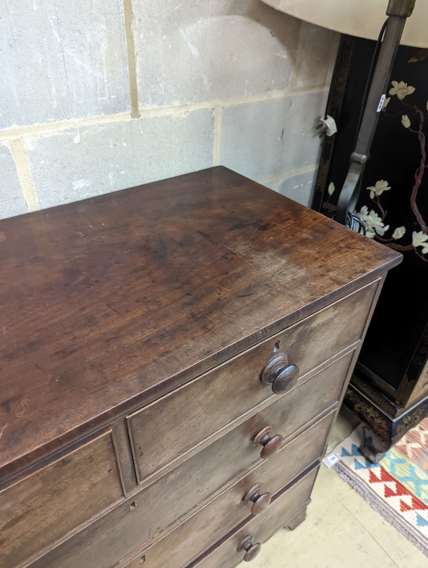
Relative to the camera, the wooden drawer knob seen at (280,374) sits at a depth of 30 in.
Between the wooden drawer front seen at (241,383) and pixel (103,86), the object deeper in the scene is pixel (103,86).
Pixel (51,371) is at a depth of 24 in.
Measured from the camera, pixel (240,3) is 38 in away.
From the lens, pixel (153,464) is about 27 in away.
